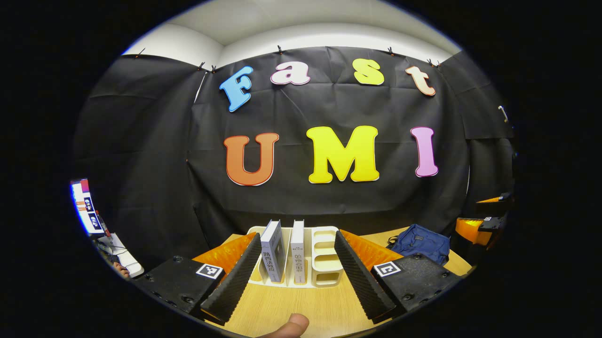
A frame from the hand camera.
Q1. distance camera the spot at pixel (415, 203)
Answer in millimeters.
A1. It's roughly 607 millimeters from the lens.

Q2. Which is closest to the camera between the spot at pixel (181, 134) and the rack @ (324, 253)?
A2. The rack @ (324, 253) is nearer the lens.

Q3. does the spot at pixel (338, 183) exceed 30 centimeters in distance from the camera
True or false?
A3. True.

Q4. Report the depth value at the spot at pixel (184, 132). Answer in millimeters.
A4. 637 millimeters.

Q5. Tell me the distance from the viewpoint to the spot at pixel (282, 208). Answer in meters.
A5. The camera is 0.67 meters from the spot at pixel (282, 208).

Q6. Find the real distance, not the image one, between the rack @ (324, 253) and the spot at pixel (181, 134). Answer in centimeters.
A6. About 94 centimeters, straight-line.

